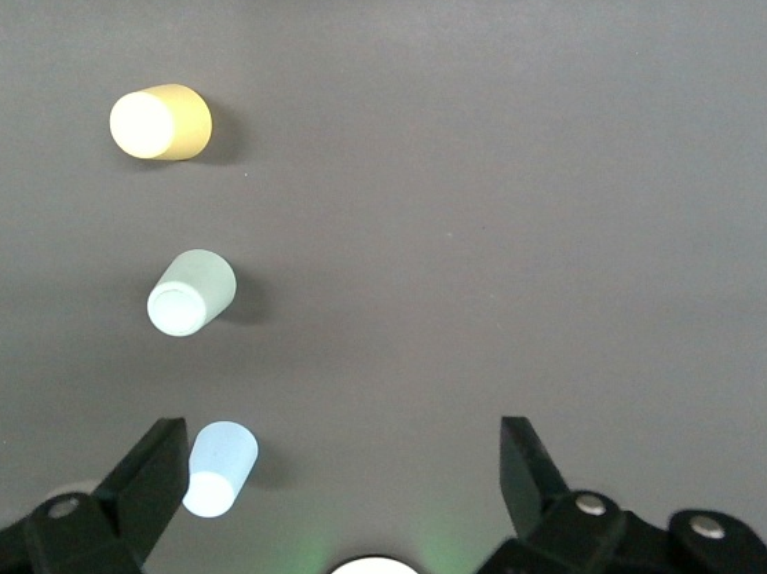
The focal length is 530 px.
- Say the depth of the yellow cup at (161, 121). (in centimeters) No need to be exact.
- 46 cm
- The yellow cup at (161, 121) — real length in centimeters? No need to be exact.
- 10 cm
